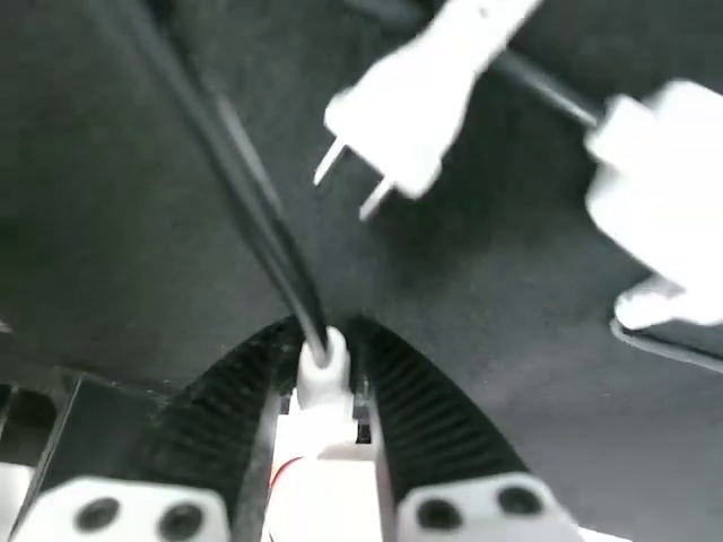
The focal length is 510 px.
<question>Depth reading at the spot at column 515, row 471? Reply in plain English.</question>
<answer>The depth is 83 millimetres.</answer>
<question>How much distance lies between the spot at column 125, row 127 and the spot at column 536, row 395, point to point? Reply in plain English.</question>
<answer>They're about 184 millimetres apart.</answer>
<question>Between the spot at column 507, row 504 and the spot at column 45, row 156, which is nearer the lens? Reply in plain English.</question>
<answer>The nearer one is the spot at column 507, row 504.</answer>
